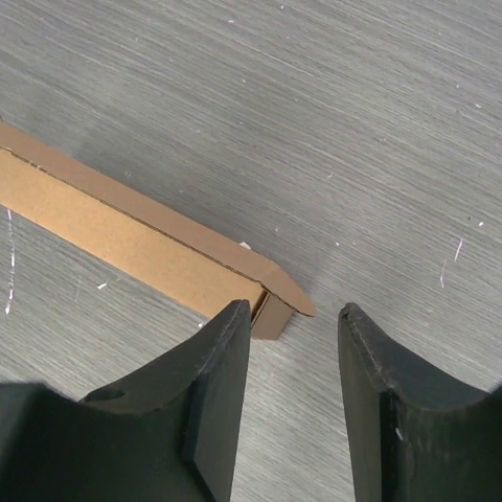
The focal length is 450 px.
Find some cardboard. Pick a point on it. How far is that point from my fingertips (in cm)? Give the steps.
Where the fingertips would meet: pixel (290, 311), depth ≈ 14.9 cm
Cardboard: pixel (189, 261), depth ≈ 18.7 cm
Ahead = object depth - fingertip depth = 18.7 - 14.9 = 3.8 cm
Right of the fingertips ≈ -4.2 cm
Down from the fingertips ≈ -1.6 cm
Total distance = sqrt(ahead^2 + right^2 + down^2) = sqrt(3.8^2 + (-4.2)^2 + (-1.6)^2) = 5.9 cm
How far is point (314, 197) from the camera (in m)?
0.332
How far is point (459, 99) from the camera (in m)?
0.339
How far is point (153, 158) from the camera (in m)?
0.343
